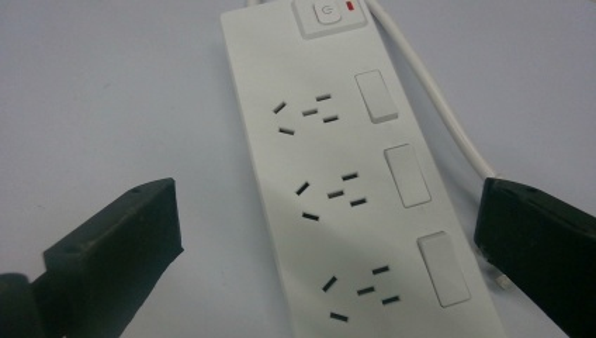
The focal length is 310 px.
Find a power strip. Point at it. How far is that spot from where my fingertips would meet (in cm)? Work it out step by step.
Where the fingertips would meet: at (321, 186), depth ≈ 11.2 cm
Power strip: at (352, 183), depth ≈ 14.5 cm
Ahead = object depth - fingertip depth = 14.5 - 11.2 = 3.3 cm
Right of the fingertips ≈ 1.7 cm
Down from the fingertips ≈ 0.1 cm
Distance = √(ahead² + right² + down²) = √(3.3² + 1.7² + 0.1²) = 3.7 cm
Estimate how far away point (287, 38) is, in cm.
16.9
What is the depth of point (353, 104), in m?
0.157
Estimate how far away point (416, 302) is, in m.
0.129
